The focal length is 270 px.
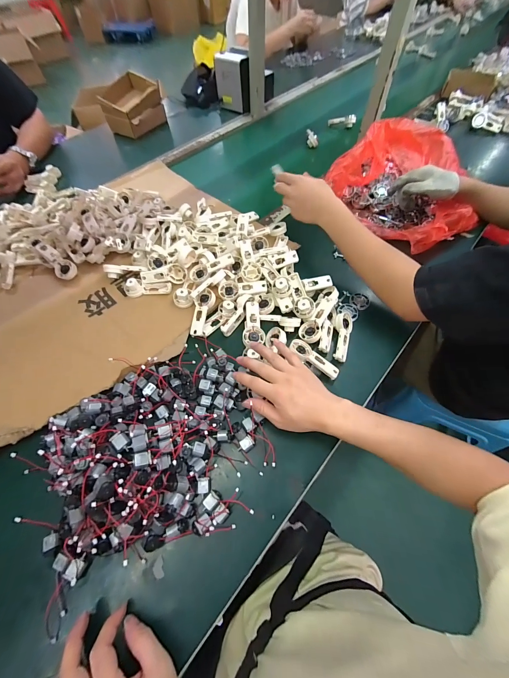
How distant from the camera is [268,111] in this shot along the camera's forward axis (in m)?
1.042

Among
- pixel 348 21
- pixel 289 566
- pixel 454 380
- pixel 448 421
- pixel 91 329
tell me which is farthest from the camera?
pixel 348 21

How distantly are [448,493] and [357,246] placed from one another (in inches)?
15.41

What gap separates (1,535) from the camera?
36.7cm

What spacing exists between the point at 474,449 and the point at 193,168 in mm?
989

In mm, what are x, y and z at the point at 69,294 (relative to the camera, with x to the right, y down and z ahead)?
(-388, -93, 564)

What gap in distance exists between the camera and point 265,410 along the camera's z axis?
391 mm

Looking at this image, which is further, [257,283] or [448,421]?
[448,421]

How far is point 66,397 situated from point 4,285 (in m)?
0.313

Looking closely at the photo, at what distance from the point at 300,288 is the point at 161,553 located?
1.529 ft

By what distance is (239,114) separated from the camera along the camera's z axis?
0.988m

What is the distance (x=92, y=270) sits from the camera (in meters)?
0.602

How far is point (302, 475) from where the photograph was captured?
394mm

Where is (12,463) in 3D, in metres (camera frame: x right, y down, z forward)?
(-0.357, 0.183, 0.398)

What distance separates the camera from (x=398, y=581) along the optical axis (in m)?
0.902

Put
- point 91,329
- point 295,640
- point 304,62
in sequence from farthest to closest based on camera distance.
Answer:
1. point 304,62
2. point 91,329
3. point 295,640

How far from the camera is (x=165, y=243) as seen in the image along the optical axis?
604 millimetres

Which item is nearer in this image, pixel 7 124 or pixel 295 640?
pixel 295 640

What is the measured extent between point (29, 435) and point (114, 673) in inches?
12.17

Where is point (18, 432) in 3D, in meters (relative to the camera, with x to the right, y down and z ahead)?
(-0.354, 0.140, 0.404)

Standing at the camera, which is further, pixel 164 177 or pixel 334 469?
pixel 334 469

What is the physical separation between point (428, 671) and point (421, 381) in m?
0.610

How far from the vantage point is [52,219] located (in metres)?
0.634
